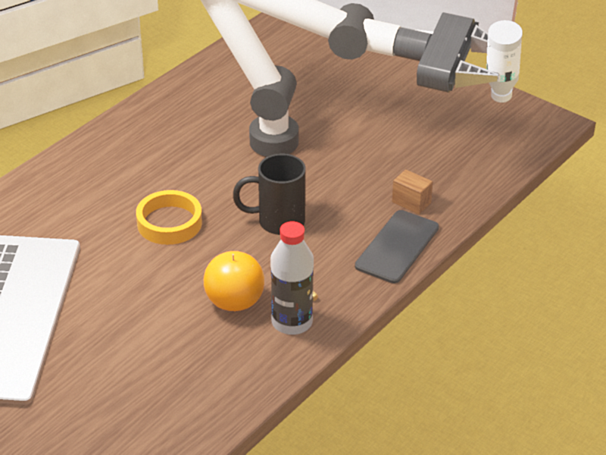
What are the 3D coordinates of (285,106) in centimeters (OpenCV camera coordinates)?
(-2.5, -17.9, 206.1)

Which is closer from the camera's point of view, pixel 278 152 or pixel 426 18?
pixel 278 152

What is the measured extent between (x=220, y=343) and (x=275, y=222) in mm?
229

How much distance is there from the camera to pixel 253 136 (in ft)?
6.936

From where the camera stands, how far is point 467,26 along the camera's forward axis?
1.993 meters

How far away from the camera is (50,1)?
3090 millimetres

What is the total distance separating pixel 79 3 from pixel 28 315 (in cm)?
144.3

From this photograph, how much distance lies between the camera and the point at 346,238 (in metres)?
1.983

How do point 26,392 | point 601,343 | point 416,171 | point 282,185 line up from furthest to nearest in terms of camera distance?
point 601,343
point 416,171
point 282,185
point 26,392

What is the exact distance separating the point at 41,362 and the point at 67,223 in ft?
0.945

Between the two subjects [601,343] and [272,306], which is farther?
[601,343]

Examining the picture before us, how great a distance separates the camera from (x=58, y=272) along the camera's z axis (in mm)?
1906

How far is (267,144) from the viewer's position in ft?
6.907

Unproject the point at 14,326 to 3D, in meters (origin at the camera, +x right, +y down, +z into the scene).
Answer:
(-0.379, 0.130, 1.826)

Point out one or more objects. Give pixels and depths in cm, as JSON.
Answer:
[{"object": "phone", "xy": [397, 246], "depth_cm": 195.7}, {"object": "block", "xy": [412, 192], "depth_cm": 200.6}]

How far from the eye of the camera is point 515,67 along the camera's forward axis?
1.953 metres

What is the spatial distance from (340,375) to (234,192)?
2.848 ft

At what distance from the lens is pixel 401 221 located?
1.999 meters
